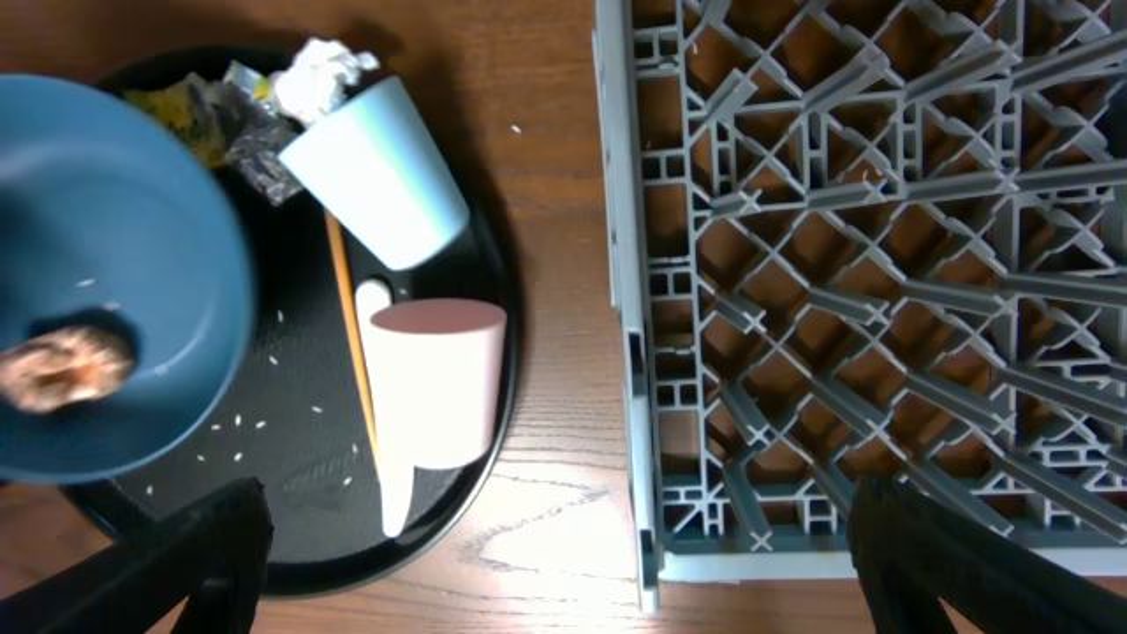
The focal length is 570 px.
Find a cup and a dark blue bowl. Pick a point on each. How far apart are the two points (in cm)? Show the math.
Cup: pixel (365, 161), depth ≈ 29.8 cm
Dark blue bowl: pixel (118, 219), depth ≈ 35.8 cm
Gap in the image plane ≈ 17.8 cm
Depth gap = 35.8 - 29.8 = 6.0 cm
Distance = √(gap in the image plane² + depth gap²) = √(17.8² + 6.0²) = 18.8 cm
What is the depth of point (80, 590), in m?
0.062
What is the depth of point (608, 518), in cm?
37.8
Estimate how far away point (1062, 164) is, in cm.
30.5
